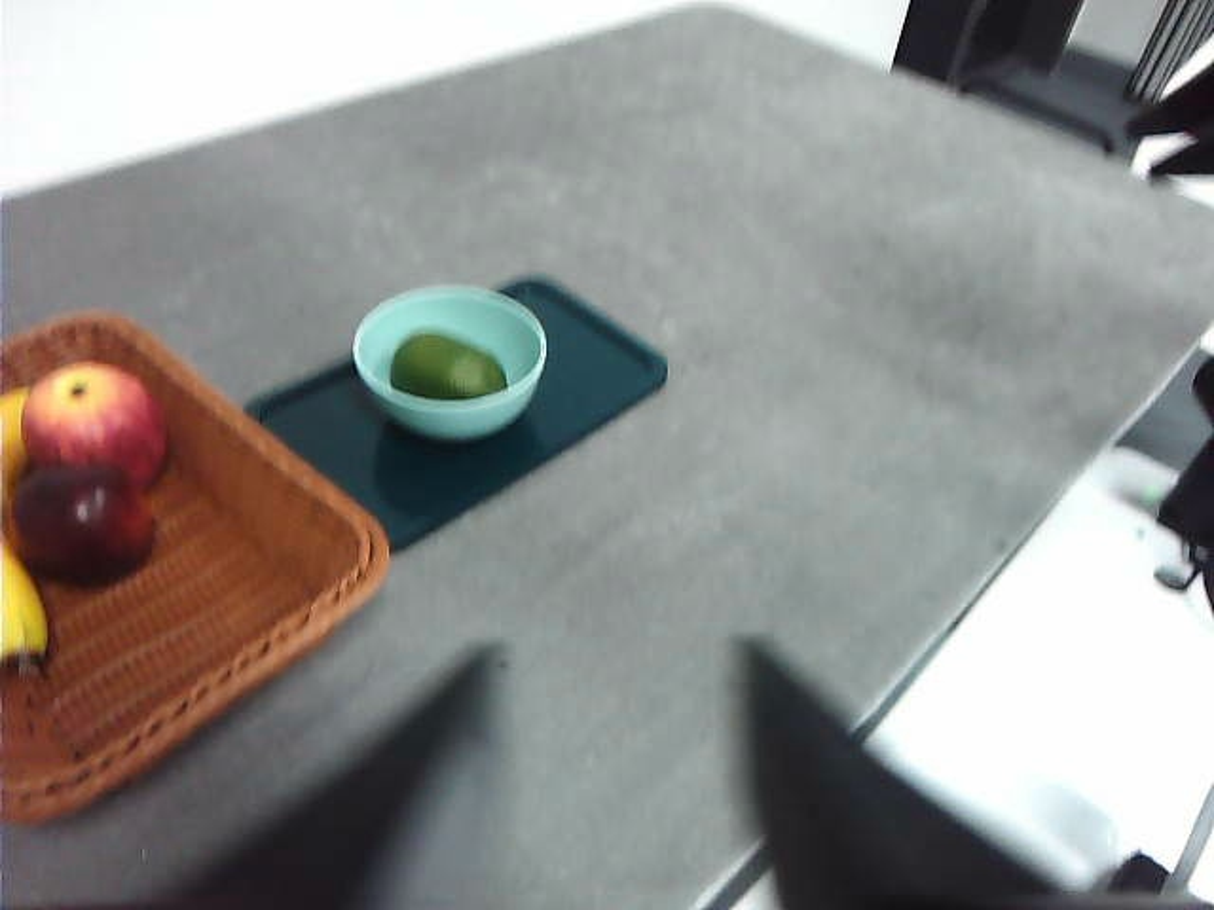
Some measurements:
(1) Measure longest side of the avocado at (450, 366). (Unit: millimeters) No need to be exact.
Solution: 71 millimeters
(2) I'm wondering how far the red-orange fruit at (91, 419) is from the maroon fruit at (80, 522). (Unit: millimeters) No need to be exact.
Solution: 64 millimeters
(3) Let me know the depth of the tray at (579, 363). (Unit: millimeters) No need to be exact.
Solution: 639 millimeters
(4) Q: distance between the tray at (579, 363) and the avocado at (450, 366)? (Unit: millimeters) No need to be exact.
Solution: 117 millimeters
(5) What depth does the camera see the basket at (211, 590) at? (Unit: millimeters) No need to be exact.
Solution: 470 millimeters
